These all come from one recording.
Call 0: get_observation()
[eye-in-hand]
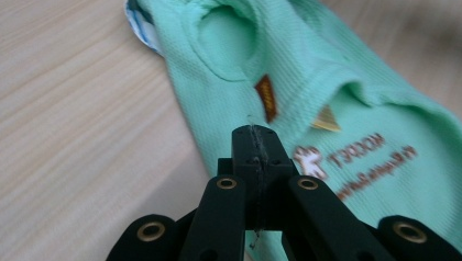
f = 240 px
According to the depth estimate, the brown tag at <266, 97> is 0.15 meters from the camera.
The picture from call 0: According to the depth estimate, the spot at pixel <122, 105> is 0.15 meters from the camera.
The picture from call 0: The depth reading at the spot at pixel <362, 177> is 0.15 meters.
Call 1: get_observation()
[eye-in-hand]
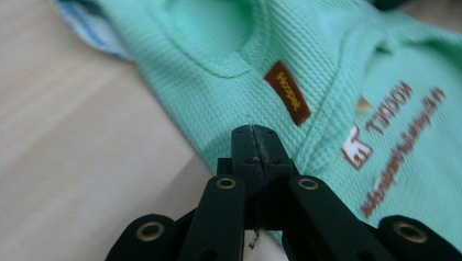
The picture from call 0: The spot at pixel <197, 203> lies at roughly 0.13 meters from the camera.
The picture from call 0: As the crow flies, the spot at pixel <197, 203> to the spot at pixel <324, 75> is 0.10 meters.
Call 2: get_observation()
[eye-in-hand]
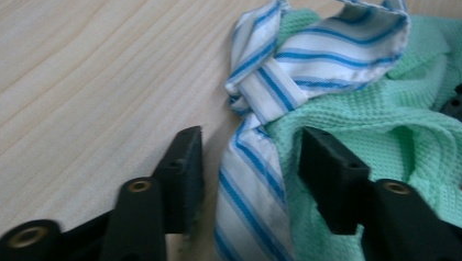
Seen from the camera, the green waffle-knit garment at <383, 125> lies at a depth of 0.09 meters.
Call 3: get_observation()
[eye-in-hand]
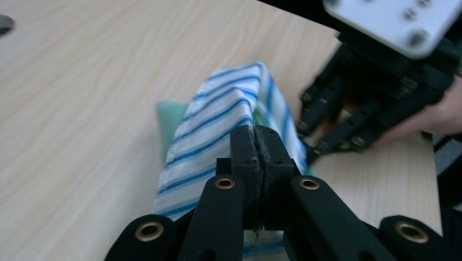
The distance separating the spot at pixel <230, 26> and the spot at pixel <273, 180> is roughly 0.30 meters.
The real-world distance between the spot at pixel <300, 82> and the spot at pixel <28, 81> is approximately 0.29 meters.
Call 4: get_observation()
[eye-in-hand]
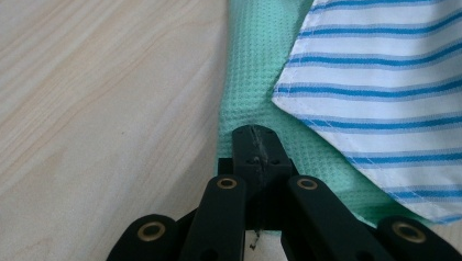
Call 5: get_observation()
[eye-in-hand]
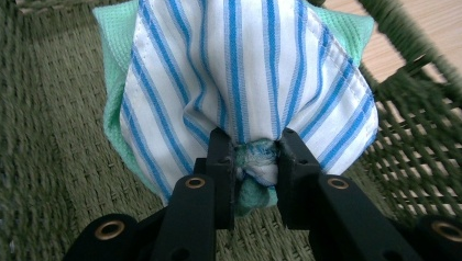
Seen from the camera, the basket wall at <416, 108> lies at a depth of 0.15 meters.
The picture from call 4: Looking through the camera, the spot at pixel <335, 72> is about 0.13 meters away.
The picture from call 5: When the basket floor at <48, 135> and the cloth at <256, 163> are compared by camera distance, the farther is the basket floor.
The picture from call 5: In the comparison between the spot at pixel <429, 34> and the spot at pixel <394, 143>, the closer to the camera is the spot at pixel <394, 143>.
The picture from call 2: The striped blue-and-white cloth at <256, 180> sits 0.08 meters from the camera.
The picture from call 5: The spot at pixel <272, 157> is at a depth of 0.09 meters.
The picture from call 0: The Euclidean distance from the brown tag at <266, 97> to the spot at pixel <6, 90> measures 0.16 meters.
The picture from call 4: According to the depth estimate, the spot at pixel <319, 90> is 0.12 meters from the camera.
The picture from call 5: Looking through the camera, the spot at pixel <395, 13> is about 0.14 meters away.
